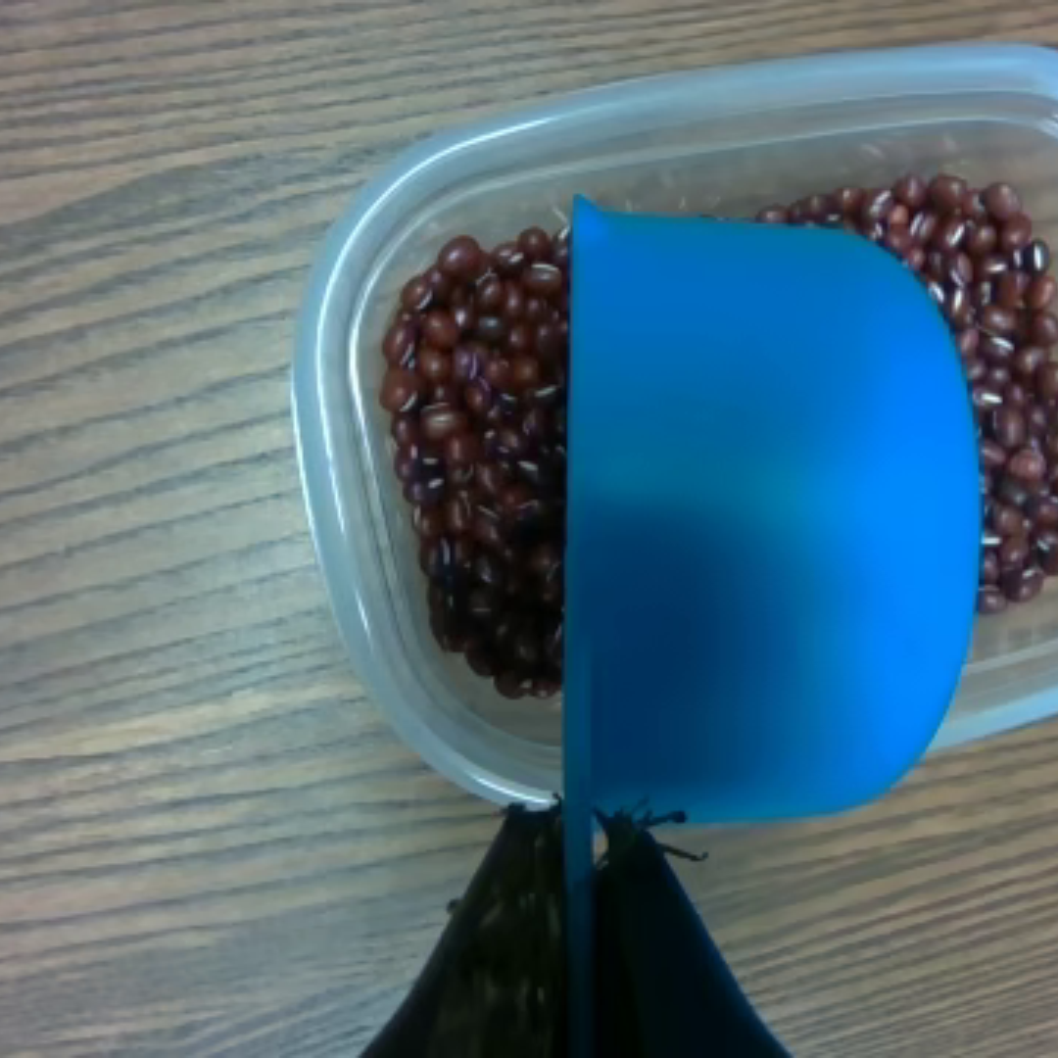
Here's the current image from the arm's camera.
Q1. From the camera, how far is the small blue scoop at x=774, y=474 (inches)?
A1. 3.7 inches or so.

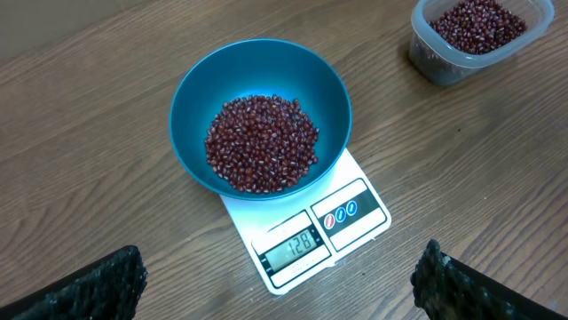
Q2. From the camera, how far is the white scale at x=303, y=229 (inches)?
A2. 12.1 inches or so.

